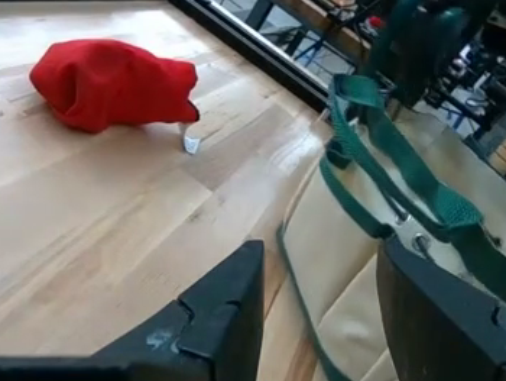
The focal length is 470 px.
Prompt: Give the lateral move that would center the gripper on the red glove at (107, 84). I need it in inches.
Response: I'd say 5.4 inches to the left.

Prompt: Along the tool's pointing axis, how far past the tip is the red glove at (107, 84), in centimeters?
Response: Around 25.5 centimeters forward.

